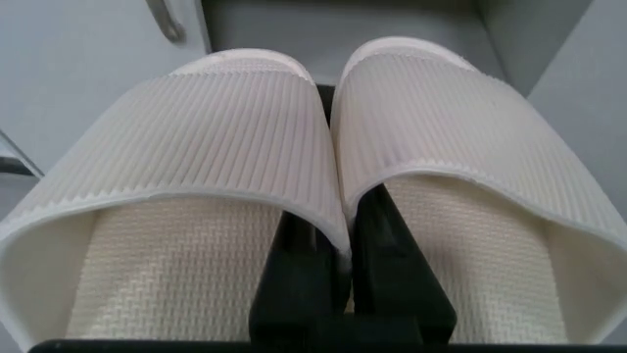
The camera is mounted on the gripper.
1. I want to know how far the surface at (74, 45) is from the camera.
297 mm.
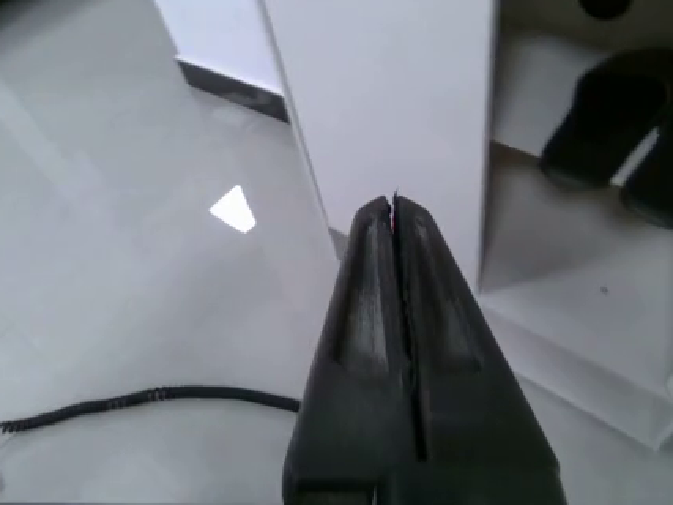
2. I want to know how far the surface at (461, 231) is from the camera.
619 mm.
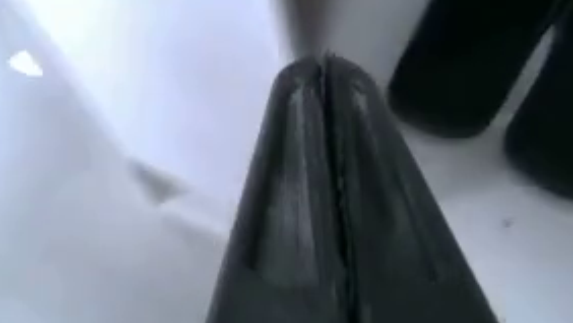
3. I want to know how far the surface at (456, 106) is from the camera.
398 mm.
